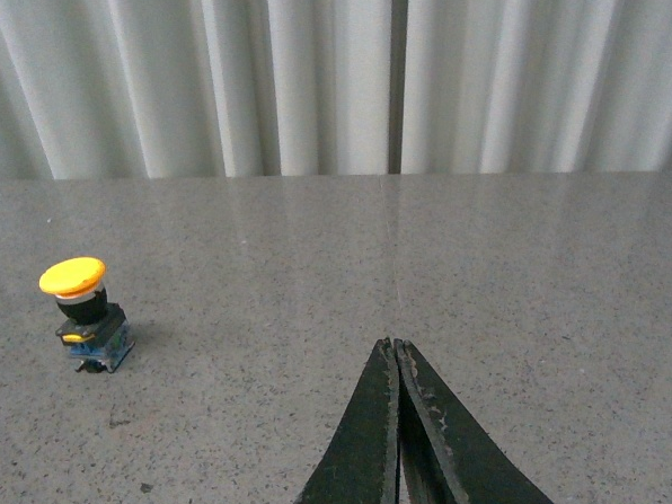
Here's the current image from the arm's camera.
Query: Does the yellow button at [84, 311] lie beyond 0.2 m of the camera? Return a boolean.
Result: True
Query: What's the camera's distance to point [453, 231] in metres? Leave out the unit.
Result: 0.491
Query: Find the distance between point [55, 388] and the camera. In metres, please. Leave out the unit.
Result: 0.308
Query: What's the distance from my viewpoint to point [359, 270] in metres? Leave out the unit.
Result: 0.428
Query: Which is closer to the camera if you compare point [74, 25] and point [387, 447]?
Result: point [387, 447]
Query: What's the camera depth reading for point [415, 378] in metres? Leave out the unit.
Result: 0.082
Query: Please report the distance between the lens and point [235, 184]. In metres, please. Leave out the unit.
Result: 0.628
